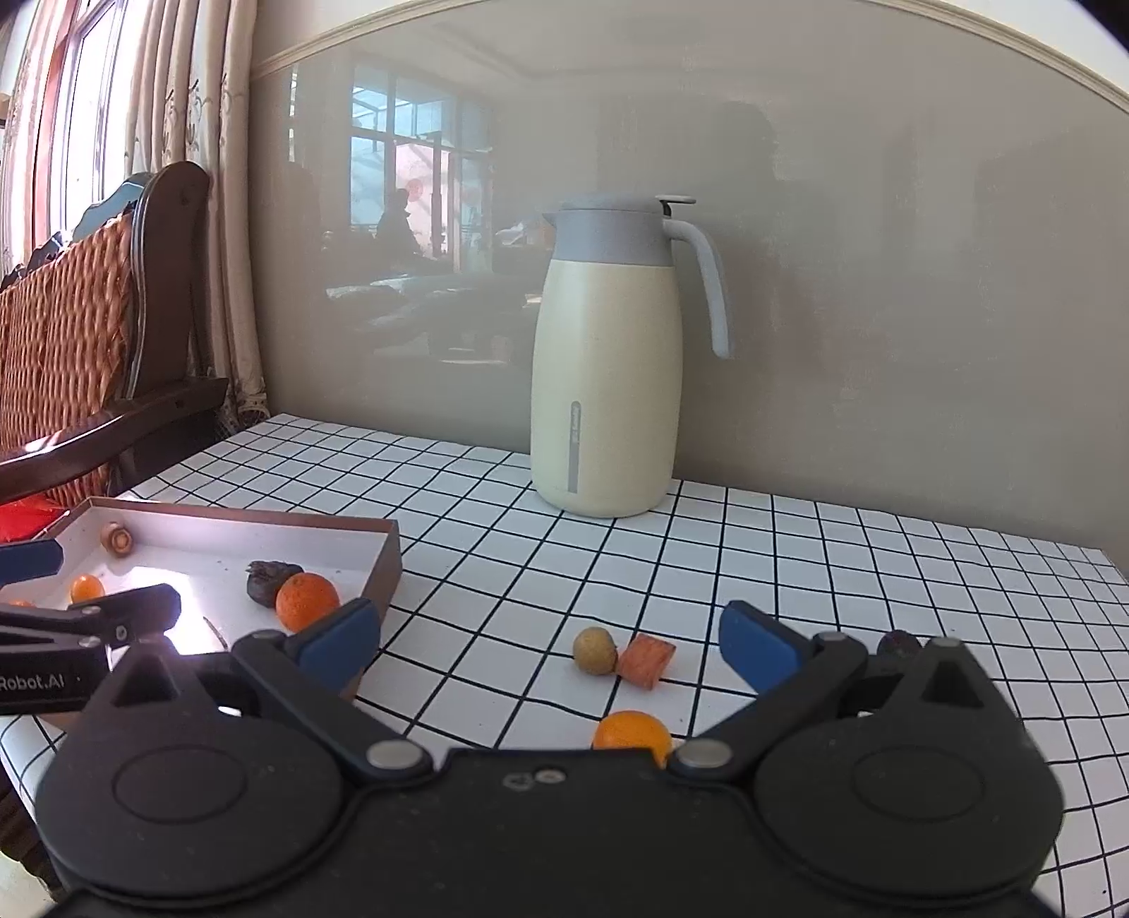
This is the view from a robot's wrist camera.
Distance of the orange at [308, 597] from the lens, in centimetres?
29.3
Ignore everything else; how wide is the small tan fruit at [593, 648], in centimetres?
2.5
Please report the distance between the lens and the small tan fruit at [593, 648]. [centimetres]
28.4
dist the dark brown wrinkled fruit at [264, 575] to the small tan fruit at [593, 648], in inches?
8.8
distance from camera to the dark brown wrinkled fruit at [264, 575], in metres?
0.317
